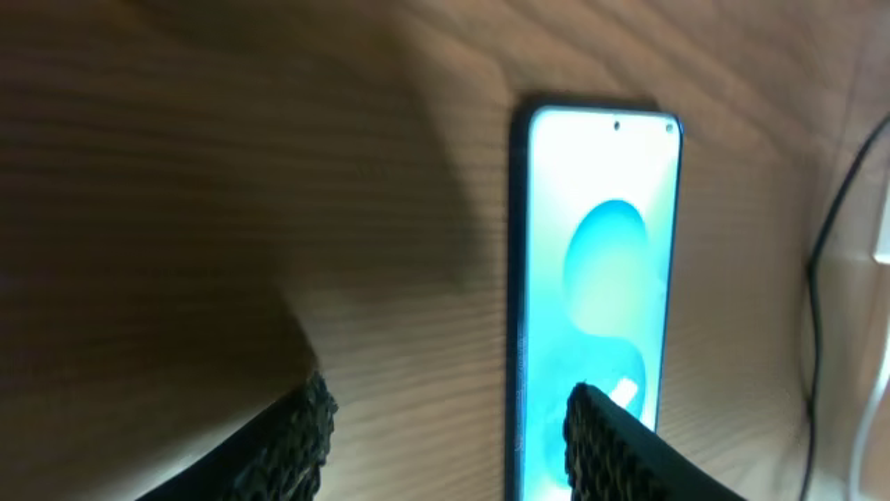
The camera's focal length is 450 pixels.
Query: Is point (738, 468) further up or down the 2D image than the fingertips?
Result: down
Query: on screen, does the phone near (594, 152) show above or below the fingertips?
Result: above
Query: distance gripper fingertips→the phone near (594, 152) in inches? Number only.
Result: 4
